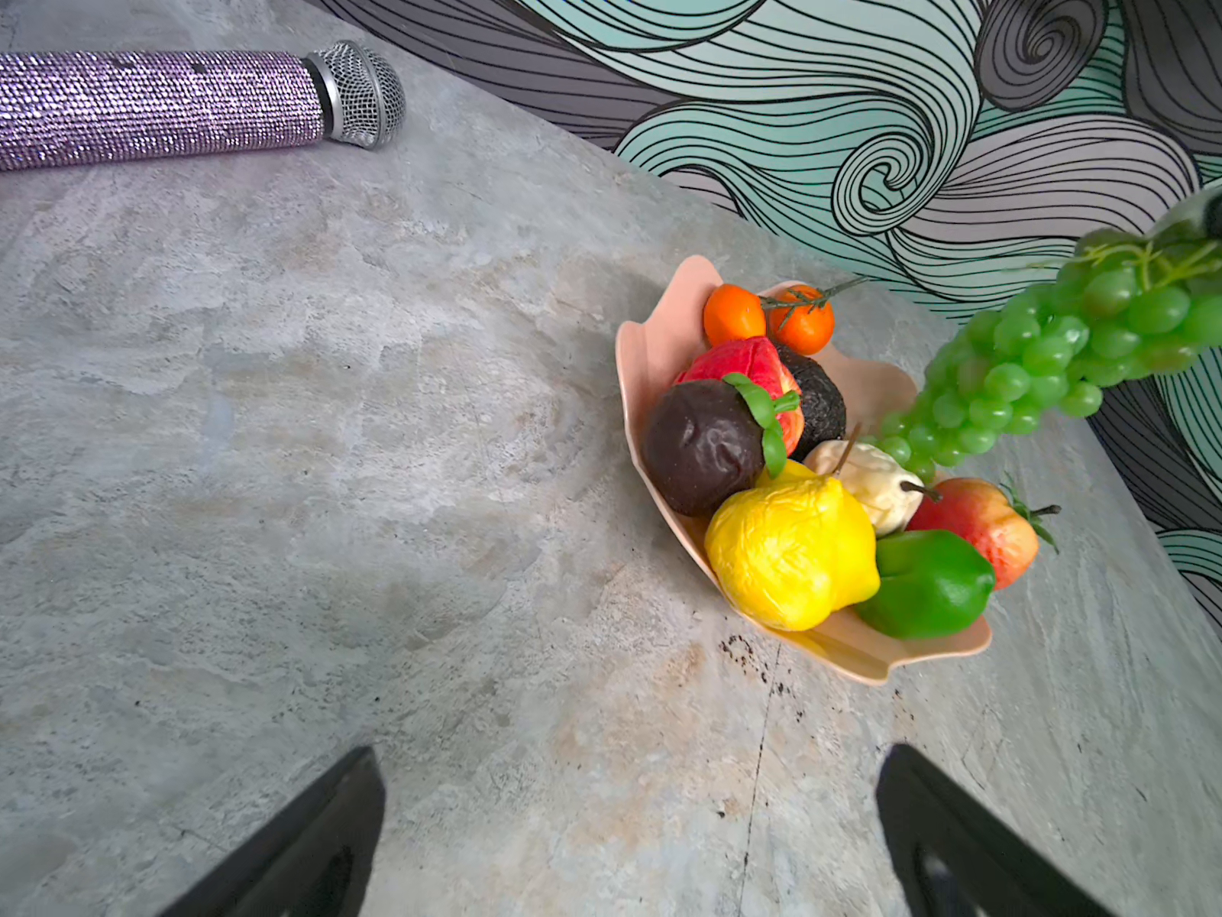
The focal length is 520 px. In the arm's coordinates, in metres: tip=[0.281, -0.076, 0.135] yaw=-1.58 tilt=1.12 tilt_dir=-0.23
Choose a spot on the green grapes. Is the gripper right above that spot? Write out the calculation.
Green grapes: pixel (1052, 358)
Spot straight below the gripper: (476, 814)
Error right in the picture ≈ 0.197 m
Error up in the picture ≈ 0.158 m
Picture right, in the arm's axes = (cos(yaw), sin(yaw)) = (cos(-1.58), sin(-1.58)) = (-0.009, -1.000)
Picture up, in the arm's axes = (-sin(yaw), cos(yaw)) = (1.000, -0.009)
Move = error right × picture right + error up × picture up = 0.197 × (-0.009, -1.000) + 0.158 × (1.000, -0.009) = (0.156, -0.198) m
Target = tip + move = (0.281, -0.076) + (0.156, -0.198) = (0.437, -0.274) m
Distance to move = √(0.156² + (-0.198)²) = 0.252 m
Lined up (within 0.02 m)? 0.252 ≥ 0.02, so no
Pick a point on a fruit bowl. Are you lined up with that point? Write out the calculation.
Fruit bowl: pixel (651, 350)
Spot straight below the gripper: (476, 814)
Error right in the picture ≈ 0.054 m
Error up in the picture ≈ 0.208 m
Picture right, in the arm's axes = (cos(yaw), sin(yaw)) = (cos(-1.58), sin(-1.58)) = (-0.009, -1.000)
Picture up, in the arm's axes = (-sin(yaw), cos(yaw)) = (1.000, -0.009)
Move = error right × picture right + error up × picture up = 0.054 × (-0.009, -1.000) + 0.208 × (1.000, -0.009) = (0.208, -0.056) m
Target = tip + move = (0.281, -0.076) + (0.208, -0.056) = (0.489, -0.132) m
Distance to move = √(0.208² + (-0.056)²) = 0.215 m
Lined up (within 0.02 m)? 0.215 ≥ 0.02, so no
